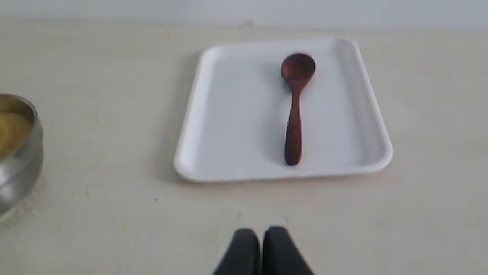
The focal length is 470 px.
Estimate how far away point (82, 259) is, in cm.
36.5
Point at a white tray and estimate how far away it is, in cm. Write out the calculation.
Position in the image: (232, 137)
Opposite edges: (187, 114), (377, 104)
Size in pixels = √((377 - 187)² + (114 - 104)²) = 190 px
Actual size ≈ 19.5 cm
Depth = focal length · actual size / size in pixels = 470 · 19.5 / 190 = 48.2 cm
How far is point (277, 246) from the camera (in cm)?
10.4
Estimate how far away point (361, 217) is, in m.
0.376
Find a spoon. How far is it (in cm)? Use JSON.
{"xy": [299, 65], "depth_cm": 54.8}
